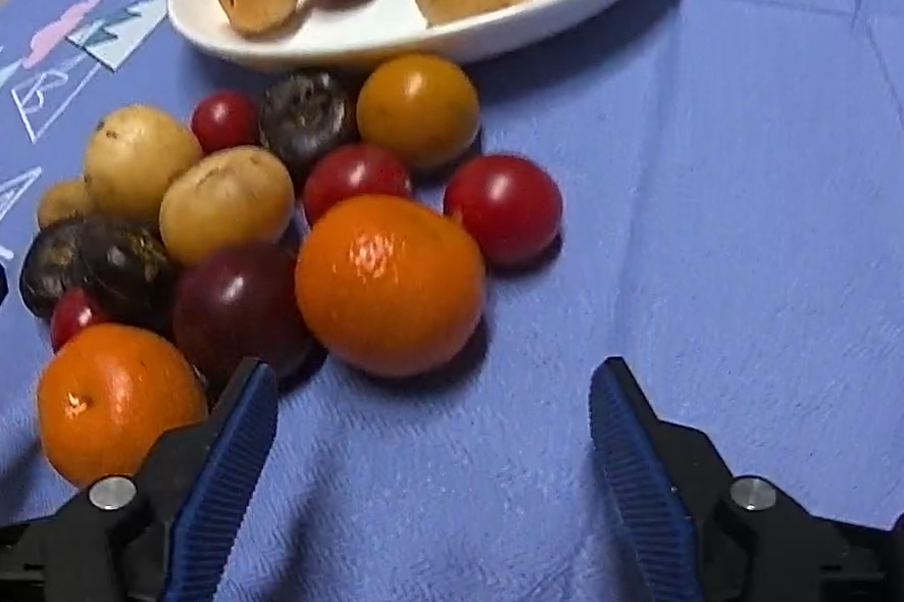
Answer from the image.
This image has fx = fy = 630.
[request] Would you say the orange at pixel [391, 282] is wider than 30 millimetres?
1) Yes
2) No
[reply] 1
[request] Work out how far the orange at pixel [391, 282] is from the camera's viewpoint.
1) 242 millimetres
2) 135 millimetres
3) 75 millimetres
4) 42 millimetres
[reply] 2
[request] What's the depth of the blue-clothed desk at pixel [899, 207] in this frame?
1) 151 millimetres
2) 86 millimetres
[reply] 1
